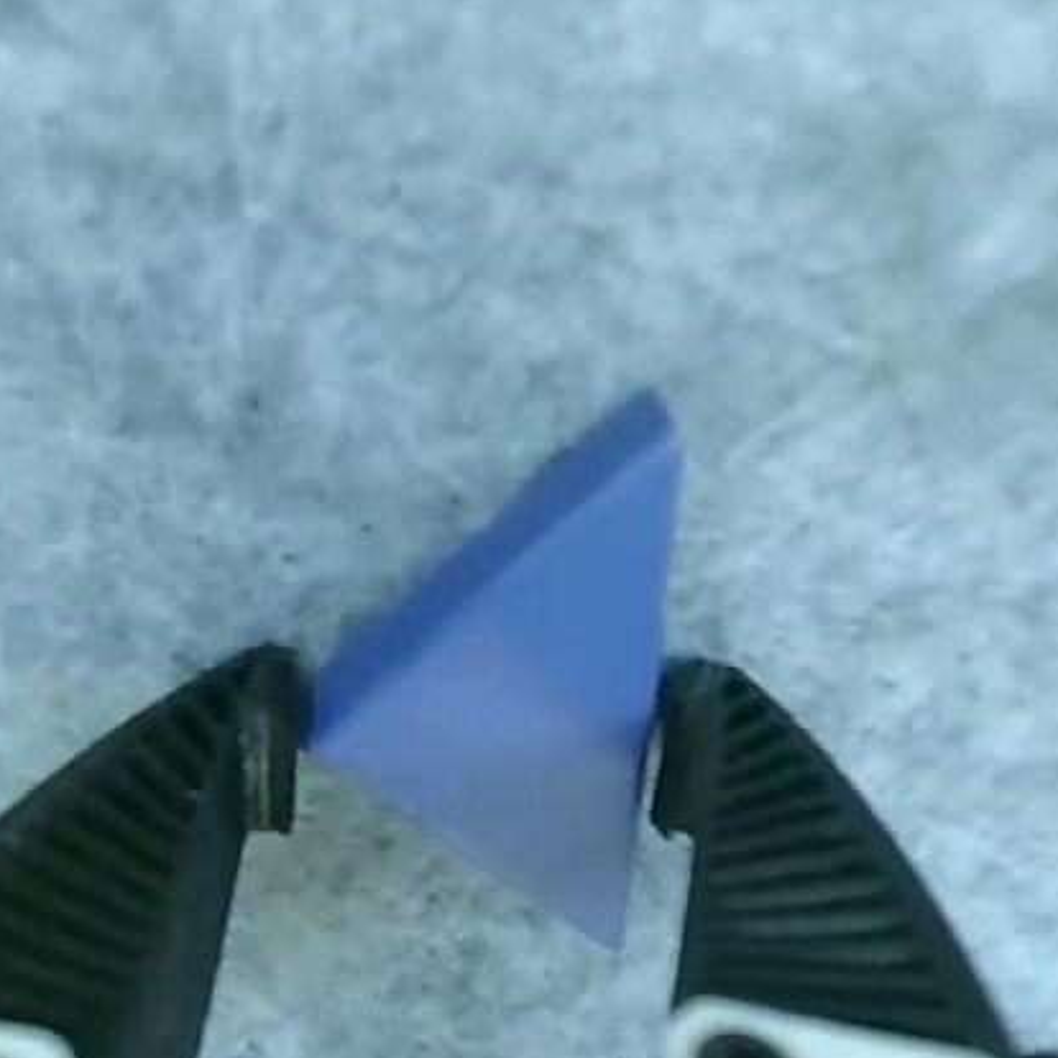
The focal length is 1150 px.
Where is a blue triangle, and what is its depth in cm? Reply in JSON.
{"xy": [489, 706], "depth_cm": 11.2}
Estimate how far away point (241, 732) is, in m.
0.108
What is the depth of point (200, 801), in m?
0.099
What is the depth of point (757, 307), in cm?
9.7
